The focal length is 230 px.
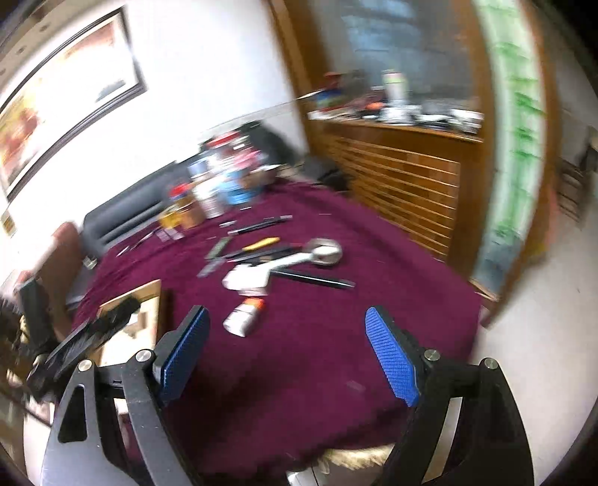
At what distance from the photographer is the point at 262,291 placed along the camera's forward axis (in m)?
0.393

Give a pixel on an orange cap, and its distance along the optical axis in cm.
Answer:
(254,303), 37.3 cm

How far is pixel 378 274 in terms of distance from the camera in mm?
366

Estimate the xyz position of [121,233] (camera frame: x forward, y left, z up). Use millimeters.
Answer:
(1434, 1266, 97)

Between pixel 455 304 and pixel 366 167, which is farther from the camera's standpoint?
pixel 366 167

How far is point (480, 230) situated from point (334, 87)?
1108mm

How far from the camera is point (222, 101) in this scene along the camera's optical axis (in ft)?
5.080

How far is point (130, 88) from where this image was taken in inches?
45.67

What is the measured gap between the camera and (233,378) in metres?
0.285

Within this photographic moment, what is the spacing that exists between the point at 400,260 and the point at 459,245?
74.5cm

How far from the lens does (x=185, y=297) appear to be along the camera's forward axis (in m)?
0.447

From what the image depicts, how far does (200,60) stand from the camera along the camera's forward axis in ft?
4.232

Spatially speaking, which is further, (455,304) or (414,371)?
(455,304)

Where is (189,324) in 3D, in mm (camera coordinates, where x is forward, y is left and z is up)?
(90, 43, -34)

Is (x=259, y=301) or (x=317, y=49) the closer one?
(x=259, y=301)

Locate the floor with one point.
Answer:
(541, 336)

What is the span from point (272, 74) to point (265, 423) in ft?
7.062

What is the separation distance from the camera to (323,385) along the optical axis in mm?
250

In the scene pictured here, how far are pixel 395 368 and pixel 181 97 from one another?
1998 millimetres
